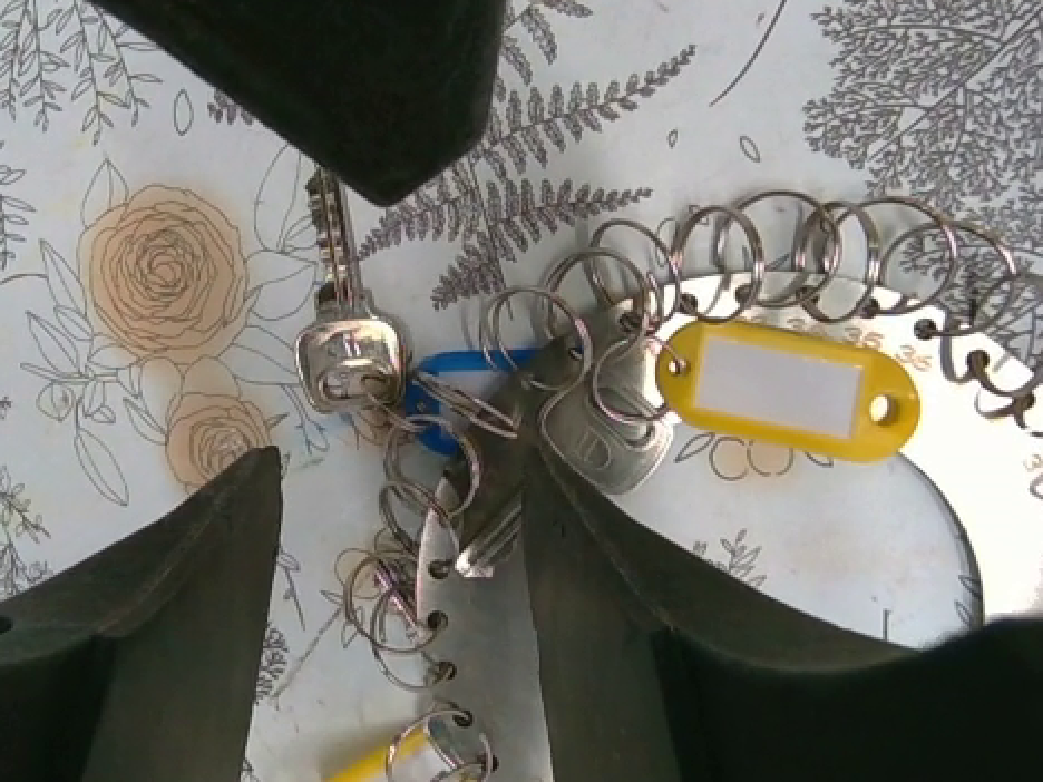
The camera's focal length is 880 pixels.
Input: What width must the gripper clear to close on the yellow-tagged key located at (749, 379)? Give it in centimeters. Digits only.
Output: 2.1
Input: Please tell me how long the yellow-tagged key located at (749, 379) is. Give it in centimeters. Digits only.
Output: 5.0
Input: The yellow-tagged key located at (749, 379) to the silver key located at (353, 355), how far? Give it in centimeters. Digits only.
Output: 8.1
